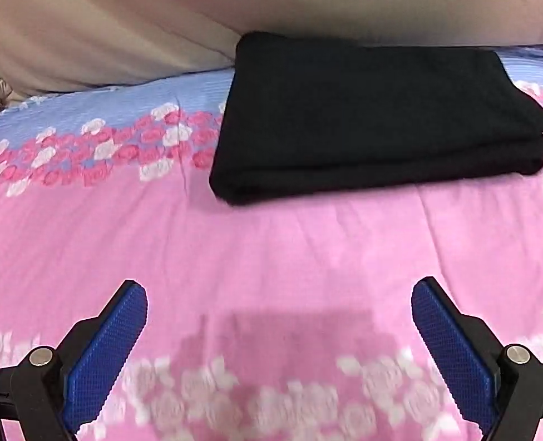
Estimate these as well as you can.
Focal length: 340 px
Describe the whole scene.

A folded black cloth lies on a pink fabric surface patterned with flowers, with a blue band toward the back. Plain beige material runs along the top of the view. Two gripper fingers with blue inner pads reach in from the lower left and lower right.

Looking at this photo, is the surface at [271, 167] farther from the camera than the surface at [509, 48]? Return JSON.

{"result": false}

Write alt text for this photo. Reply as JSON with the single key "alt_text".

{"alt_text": "A folded black cloth on pink flowered fabric, seen between two gripper fingers with blue pads."}

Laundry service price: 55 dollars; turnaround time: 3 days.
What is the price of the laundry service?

The laundry service costs 55 dollars.

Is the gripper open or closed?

It is open.

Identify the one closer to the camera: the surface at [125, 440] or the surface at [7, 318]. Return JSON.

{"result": "surface at [125, 440]"}

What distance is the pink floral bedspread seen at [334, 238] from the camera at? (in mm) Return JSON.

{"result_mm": 245}

